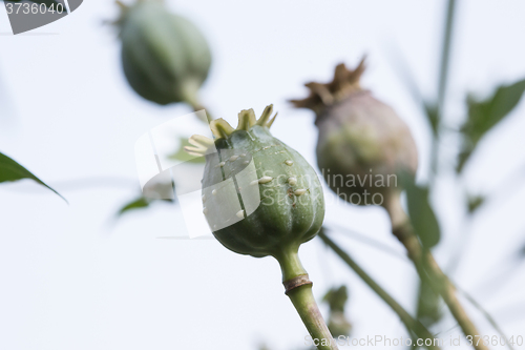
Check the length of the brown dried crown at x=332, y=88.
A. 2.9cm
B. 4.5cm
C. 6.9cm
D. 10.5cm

A

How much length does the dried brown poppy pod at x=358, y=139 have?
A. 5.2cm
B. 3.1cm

A

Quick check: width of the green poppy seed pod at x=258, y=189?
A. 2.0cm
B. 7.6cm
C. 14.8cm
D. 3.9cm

D

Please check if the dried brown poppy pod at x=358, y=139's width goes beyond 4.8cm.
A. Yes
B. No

B

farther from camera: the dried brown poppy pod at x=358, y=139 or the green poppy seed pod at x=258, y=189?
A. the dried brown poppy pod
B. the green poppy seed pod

A

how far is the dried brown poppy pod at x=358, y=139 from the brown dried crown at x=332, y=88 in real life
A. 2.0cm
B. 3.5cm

B

